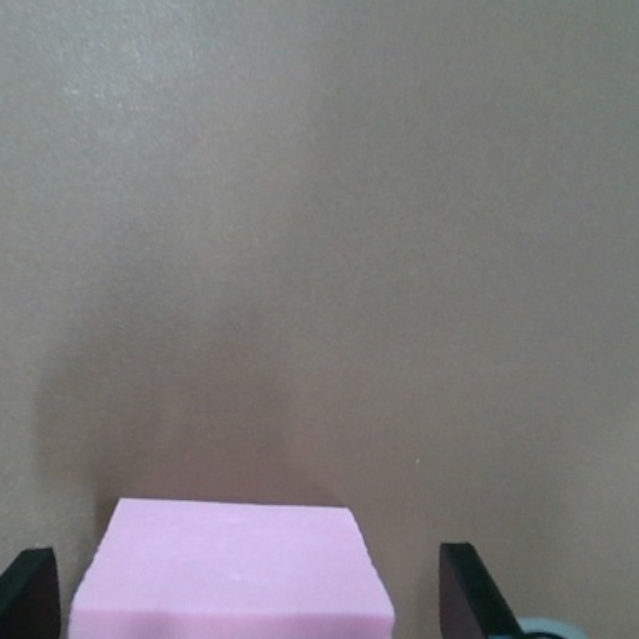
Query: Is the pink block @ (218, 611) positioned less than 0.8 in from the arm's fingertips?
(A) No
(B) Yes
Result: A
